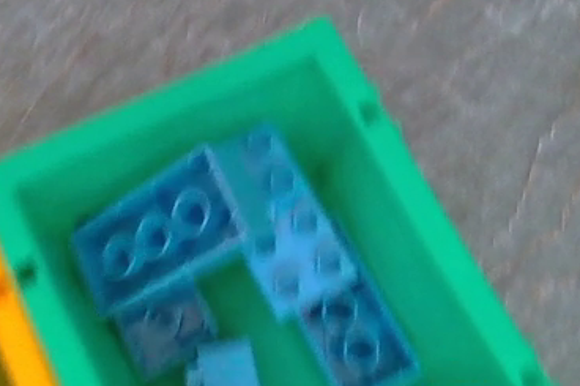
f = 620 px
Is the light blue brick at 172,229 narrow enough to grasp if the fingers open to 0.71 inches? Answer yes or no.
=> no
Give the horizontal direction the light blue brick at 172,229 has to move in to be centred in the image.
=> right
